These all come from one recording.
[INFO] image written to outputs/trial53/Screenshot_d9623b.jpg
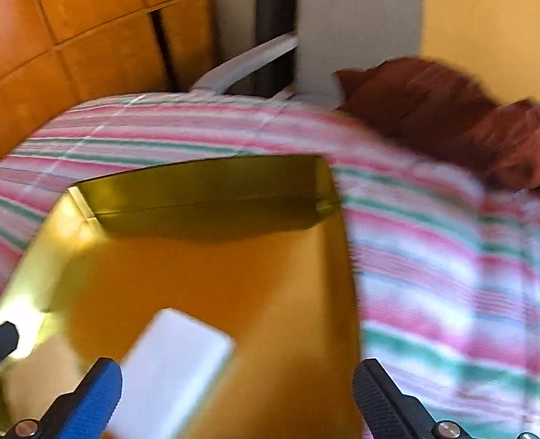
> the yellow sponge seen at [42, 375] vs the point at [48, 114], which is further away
the point at [48, 114]
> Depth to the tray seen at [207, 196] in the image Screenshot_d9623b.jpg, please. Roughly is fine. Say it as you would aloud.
thirteen inches
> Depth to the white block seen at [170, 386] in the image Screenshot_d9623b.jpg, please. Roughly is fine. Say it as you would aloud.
seven inches
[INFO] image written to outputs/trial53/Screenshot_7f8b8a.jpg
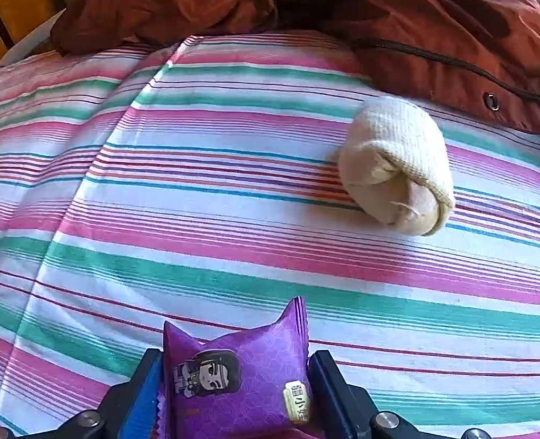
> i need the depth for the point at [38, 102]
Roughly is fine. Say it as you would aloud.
ten inches
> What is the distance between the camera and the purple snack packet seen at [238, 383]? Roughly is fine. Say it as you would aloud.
four inches
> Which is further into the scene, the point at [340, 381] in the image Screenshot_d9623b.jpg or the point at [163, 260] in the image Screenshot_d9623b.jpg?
the point at [163, 260] in the image Screenshot_d9623b.jpg
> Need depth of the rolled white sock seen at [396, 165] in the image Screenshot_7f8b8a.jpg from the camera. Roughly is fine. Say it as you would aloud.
five inches
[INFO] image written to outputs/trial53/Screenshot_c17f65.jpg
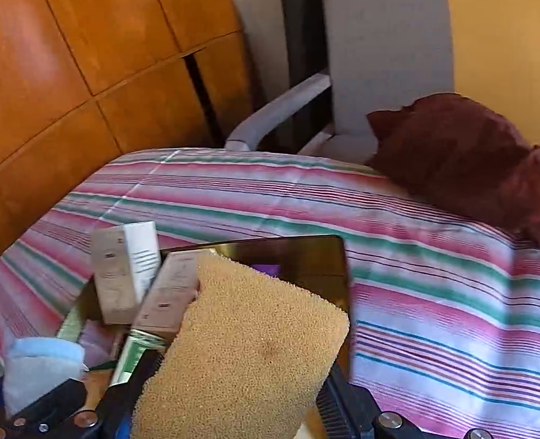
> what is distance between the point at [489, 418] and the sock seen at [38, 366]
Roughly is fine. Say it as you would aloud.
twelve inches
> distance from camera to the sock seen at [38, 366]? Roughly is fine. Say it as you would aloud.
five inches
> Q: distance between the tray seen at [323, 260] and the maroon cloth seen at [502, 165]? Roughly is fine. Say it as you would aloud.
eight inches
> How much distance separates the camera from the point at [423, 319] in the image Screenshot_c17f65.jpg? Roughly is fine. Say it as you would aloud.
nine inches
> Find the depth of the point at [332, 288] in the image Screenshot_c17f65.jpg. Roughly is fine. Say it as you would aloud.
eleven inches
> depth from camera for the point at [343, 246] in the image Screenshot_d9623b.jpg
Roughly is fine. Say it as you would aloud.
nine inches
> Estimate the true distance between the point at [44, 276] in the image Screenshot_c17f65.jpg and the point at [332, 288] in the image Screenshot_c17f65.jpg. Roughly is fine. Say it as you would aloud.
eighteen inches
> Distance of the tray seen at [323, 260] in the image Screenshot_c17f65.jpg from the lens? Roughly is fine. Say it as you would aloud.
eleven inches
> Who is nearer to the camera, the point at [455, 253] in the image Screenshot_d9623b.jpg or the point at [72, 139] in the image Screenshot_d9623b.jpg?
the point at [455, 253] in the image Screenshot_d9623b.jpg
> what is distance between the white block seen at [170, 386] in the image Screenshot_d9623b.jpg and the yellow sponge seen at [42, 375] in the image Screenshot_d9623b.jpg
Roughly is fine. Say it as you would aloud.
four inches
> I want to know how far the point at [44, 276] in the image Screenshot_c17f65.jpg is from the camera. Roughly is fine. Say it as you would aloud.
seventeen inches
